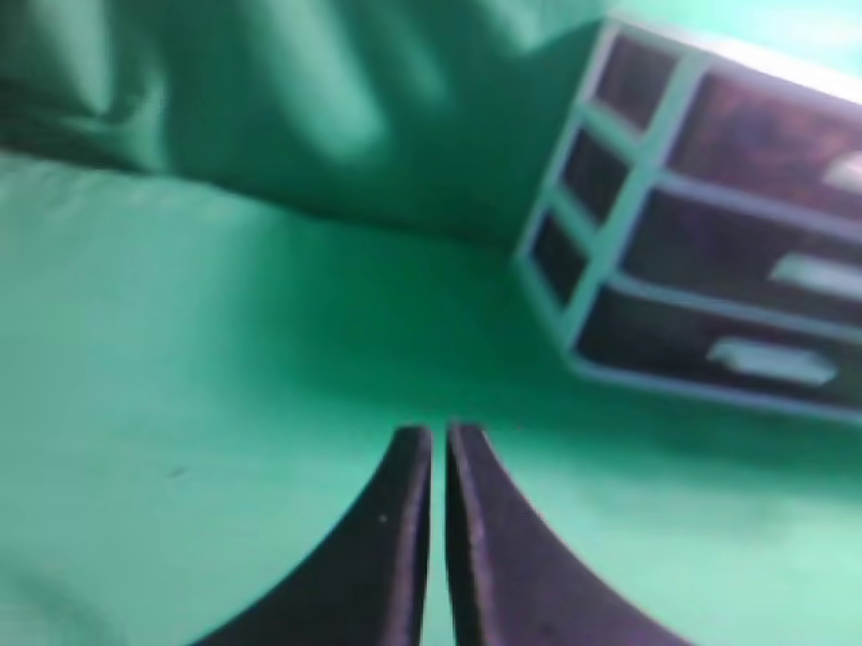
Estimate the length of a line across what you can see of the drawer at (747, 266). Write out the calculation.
Real span ≈ 7.5 cm
Edges: (739, 301), (760, 219)
Span in the image = sqrt((760 - 739)^2 + (301 - 219)^2) = 85 px
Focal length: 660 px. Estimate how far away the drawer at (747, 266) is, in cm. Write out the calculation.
Distance = focal length * real span / span in the image = 660 * 7.5 / 85 = 58.2 cm
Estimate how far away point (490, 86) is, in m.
0.701
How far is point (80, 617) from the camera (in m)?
0.292
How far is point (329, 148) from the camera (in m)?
0.694
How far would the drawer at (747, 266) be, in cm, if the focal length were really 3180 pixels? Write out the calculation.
Distance = focal length * real span / span in the image = 3180 * 7.5 / 85 = 280.6 cm
